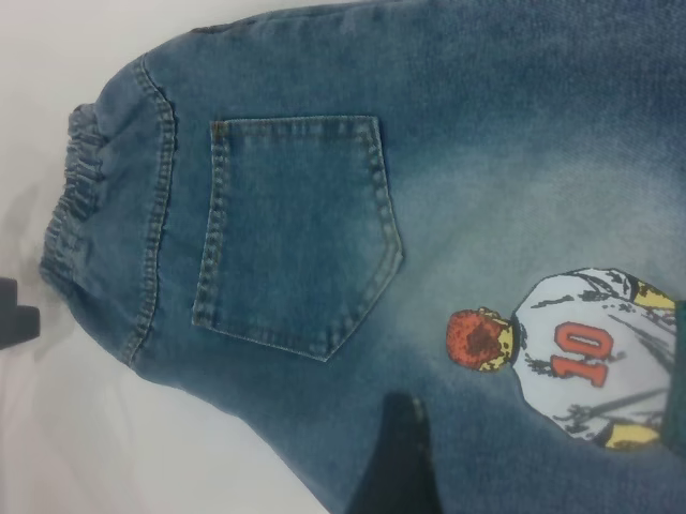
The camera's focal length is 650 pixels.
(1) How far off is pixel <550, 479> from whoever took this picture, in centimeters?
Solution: 25.5
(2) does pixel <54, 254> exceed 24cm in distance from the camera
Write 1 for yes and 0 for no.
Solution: 1
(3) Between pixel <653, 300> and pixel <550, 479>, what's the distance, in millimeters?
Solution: 79
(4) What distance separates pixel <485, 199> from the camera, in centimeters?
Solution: 28.0
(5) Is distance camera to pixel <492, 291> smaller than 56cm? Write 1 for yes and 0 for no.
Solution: 1
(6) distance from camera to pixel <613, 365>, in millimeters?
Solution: 245
